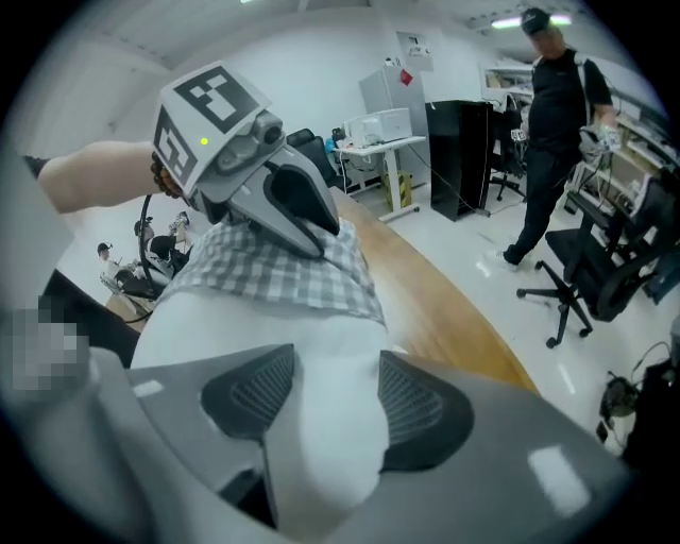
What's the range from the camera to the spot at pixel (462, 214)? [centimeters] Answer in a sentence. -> In this image, the depth of the spot at pixel (462, 214) is roughly 122.4 centimeters.
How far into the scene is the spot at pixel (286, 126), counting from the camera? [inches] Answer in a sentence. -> The distance from the camera to the spot at pixel (286, 126) is 57.0 inches.
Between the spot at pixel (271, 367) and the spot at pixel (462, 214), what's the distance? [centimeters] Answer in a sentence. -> The spot at pixel (271, 367) and the spot at pixel (462, 214) sit about 170.9 centimeters from each other.
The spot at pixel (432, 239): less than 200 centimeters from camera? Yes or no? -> yes
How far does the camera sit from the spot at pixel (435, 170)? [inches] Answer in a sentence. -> The spot at pixel (435, 170) has a depth from the camera of 46.0 inches.
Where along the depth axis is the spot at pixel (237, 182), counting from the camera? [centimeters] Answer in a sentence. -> The estimated depth of the spot at pixel (237, 182) from the camera is 11.8 centimeters.
